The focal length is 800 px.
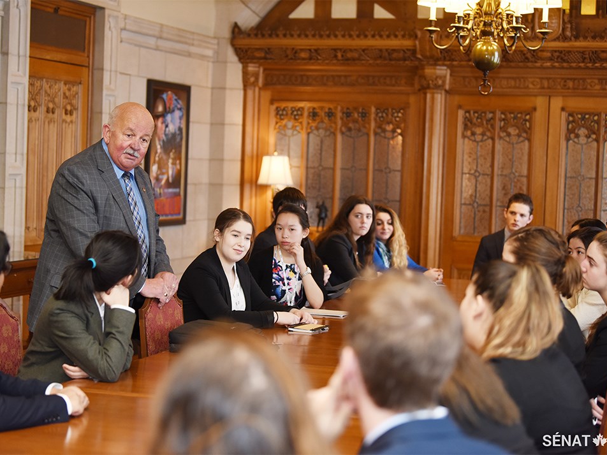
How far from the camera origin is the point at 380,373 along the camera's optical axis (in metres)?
1.23

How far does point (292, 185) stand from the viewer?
7.63 meters

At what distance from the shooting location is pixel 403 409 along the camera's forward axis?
1.25 meters

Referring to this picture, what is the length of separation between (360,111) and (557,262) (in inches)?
200

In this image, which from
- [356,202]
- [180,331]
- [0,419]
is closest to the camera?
[0,419]

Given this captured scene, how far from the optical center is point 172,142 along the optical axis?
23.2ft

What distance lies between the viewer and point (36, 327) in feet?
8.59

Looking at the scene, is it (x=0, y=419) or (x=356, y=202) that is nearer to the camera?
(x=0, y=419)

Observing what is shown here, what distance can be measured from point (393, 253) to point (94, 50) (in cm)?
276

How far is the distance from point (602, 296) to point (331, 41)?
4.65m

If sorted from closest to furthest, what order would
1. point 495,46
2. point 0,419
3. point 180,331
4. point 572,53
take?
point 0,419 < point 180,331 < point 495,46 < point 572,53

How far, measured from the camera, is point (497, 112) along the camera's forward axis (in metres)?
7.31

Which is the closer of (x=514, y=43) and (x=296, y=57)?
(x=514, y=43)

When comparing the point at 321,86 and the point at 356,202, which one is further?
the point at 321,86

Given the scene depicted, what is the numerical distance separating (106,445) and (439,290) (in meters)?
1.10

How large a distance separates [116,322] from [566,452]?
143 centimetres

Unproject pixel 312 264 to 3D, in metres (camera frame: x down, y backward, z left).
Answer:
(0.21, -4.66, -0.05)

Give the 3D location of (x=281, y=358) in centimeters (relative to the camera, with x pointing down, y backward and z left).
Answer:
(17, -103, 3)

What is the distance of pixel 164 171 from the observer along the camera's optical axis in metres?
7.00

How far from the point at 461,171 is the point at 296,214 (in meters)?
3.39

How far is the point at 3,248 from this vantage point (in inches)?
87.0

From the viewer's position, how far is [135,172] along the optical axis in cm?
381

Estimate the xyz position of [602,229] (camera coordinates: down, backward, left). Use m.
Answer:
(0.01, -4.63, -1.71)
